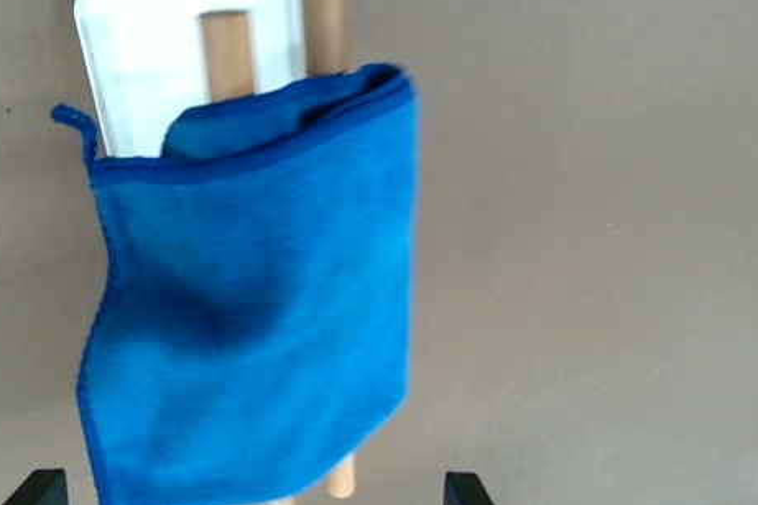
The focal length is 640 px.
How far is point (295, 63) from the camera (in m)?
0.32
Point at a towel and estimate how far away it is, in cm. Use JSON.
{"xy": [245, 357], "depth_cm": 20.5}
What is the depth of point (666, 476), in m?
0.63
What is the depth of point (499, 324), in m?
0.46
